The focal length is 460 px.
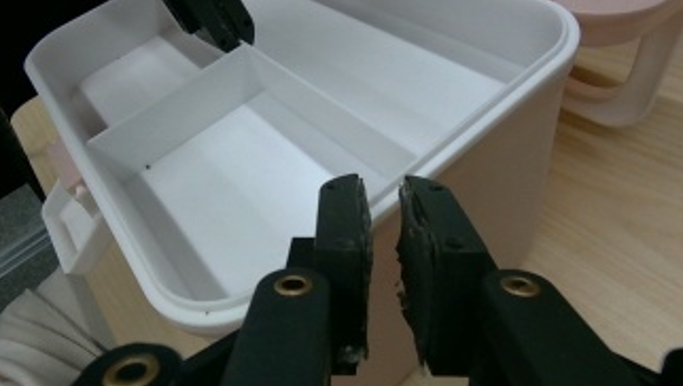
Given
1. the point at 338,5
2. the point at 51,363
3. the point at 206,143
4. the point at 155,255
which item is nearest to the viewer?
the point at 155,255

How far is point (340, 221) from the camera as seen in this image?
83 millimetres

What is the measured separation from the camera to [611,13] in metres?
0.169

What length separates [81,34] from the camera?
24.0 centimetres

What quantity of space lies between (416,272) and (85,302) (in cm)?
38.5

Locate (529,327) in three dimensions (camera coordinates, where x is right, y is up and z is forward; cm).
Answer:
(2.5, -1.8, 6.1)

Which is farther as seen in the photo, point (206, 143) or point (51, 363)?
point (51, 363)

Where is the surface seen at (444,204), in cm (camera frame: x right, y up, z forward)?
(2.0, -0.2, 8.8)

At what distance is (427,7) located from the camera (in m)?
0.200

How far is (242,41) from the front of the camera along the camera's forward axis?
7.66 inches

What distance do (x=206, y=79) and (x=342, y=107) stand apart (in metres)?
0.062

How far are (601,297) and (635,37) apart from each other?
119 millimetres

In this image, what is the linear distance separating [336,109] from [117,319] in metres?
0.202

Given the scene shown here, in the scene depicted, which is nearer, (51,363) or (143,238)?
(143,238)

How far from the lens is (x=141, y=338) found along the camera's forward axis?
264 millimetres

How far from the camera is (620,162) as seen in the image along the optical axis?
264mm

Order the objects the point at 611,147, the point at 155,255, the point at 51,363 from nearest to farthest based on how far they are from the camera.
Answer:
1. the point at 155,255
2. the point at 611,147
3. the point at 51,363

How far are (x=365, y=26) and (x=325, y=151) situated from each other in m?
0.082

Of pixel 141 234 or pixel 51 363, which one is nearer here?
pixel 141 234

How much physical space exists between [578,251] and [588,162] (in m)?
0.062

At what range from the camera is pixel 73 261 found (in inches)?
6.60

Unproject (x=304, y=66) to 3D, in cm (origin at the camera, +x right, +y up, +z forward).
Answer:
(-1.7, 5.8, 21.1)

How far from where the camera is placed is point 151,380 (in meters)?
0.056
